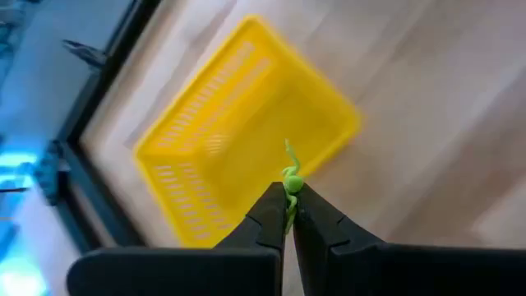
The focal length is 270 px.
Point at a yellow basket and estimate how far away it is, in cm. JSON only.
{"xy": [246, 164], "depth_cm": 24.1}
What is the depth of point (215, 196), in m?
0.250
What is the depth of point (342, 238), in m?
0.063
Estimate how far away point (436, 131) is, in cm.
18.2
